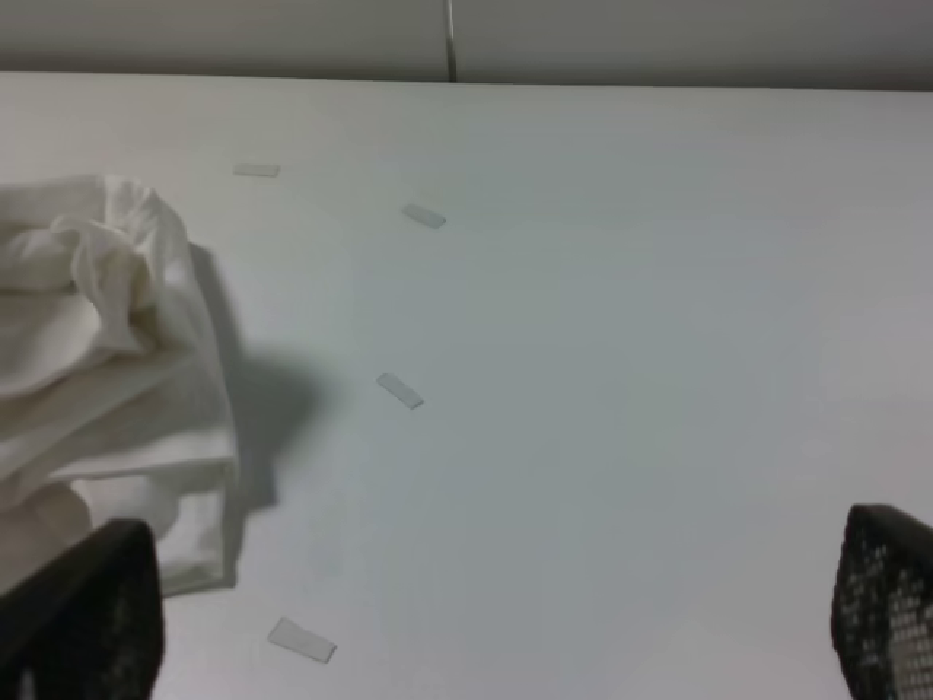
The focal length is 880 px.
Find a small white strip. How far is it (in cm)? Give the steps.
Position in the image: (286, 635)
Edge pixels: (274, 628), (330, 656)
Size in pixels = sqrt((330 - 274)^2 + (656 - 628)^2) = 63 px
Actual size: about 2.5 cm
Distance = focal length * actual size / size in pixels = 880 * 2.5 / 63 = 34.9 cm
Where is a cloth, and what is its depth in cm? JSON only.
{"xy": [118, 426], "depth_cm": 35.3}
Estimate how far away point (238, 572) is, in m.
0.353
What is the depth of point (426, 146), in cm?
58.0
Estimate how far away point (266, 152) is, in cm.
58.2
